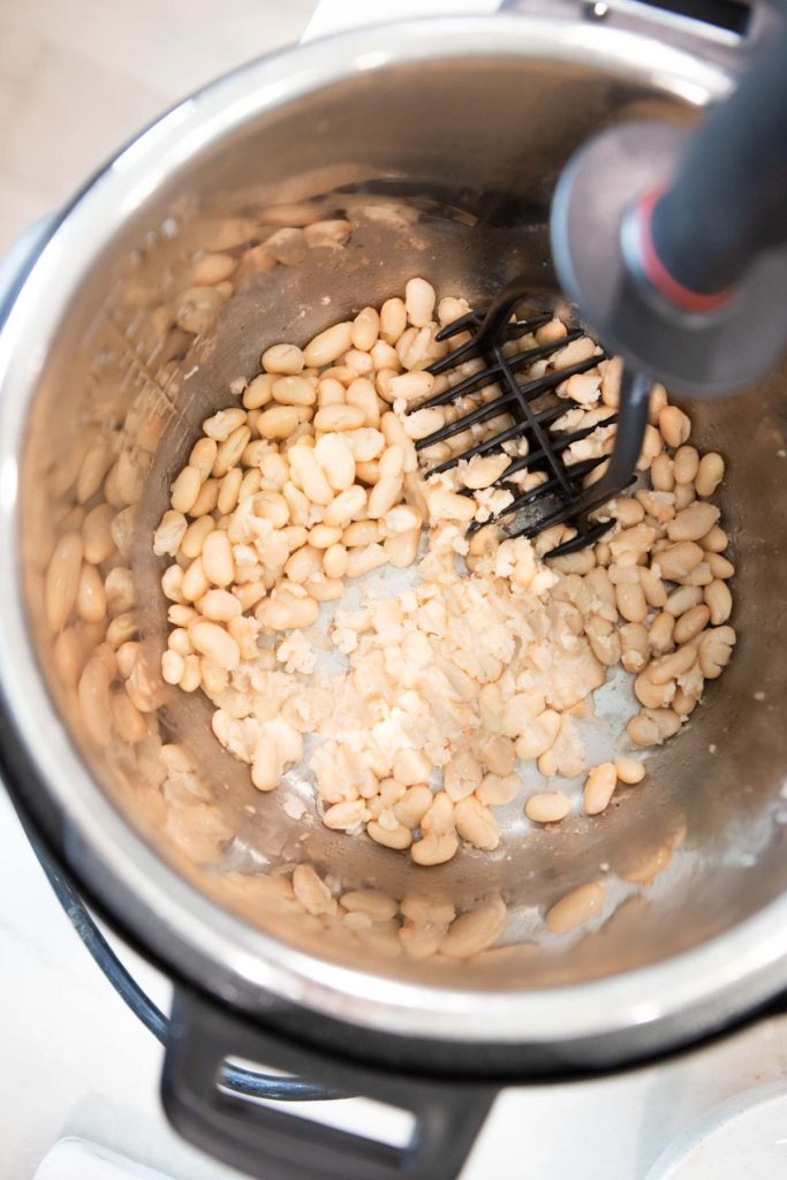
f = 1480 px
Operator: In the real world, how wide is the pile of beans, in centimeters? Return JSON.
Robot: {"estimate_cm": 19.6}
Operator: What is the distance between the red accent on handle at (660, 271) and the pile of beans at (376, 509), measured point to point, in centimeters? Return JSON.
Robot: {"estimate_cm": 19.1}
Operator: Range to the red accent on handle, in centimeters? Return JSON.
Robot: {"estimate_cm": 32.4}
